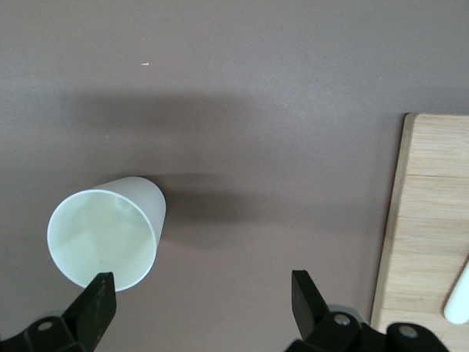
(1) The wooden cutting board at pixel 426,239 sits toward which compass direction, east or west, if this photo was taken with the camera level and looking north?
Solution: East
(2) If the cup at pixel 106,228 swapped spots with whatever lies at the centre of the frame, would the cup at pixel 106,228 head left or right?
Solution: Right
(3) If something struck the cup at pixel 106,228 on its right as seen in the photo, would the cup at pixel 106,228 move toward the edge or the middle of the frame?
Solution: The edge
